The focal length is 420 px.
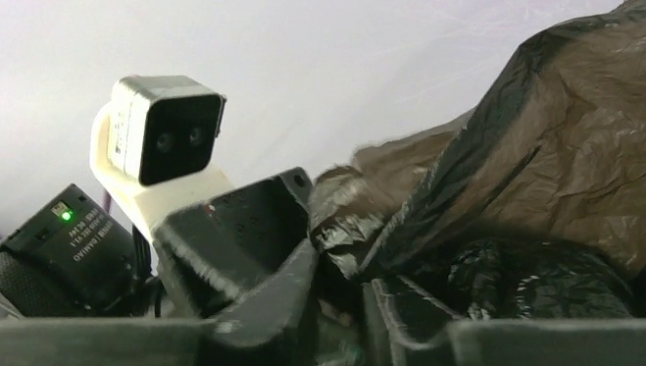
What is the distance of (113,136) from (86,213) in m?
0.06

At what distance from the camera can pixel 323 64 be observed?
21.77 inches

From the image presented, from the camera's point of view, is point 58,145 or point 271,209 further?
point 58,145

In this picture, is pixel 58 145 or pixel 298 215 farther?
pixel 58 145

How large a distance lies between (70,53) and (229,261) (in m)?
0.47

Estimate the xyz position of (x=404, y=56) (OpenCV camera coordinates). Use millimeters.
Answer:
(108, -167, 561)

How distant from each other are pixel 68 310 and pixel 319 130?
0.41 m

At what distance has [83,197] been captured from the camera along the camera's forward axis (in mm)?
231

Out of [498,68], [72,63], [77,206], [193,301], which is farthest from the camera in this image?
[498,68]

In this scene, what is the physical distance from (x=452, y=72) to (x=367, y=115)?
13.0cm

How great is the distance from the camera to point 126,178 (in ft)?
0.65

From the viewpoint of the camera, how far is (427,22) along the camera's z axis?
551 millimetres

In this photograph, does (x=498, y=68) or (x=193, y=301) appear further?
(x=498, y=68)

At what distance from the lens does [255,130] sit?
56.8 cm

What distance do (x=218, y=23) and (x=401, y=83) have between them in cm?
24.4

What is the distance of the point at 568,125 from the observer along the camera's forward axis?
0.12 meters

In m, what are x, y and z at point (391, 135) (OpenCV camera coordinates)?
(0.097, -0.065, 0.592)

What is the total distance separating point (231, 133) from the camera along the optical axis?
56.5 centimetres

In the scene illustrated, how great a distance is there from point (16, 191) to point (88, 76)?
0.18 meters

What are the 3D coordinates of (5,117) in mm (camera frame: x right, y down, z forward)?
(-380, -78, 526)

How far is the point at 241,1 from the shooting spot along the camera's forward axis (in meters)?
0.52

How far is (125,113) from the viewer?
0.18m

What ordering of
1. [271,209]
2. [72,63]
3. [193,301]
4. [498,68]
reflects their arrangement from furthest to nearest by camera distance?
1. [498,68]
2. [72,63]
3. [271,209]
4. [193,301]
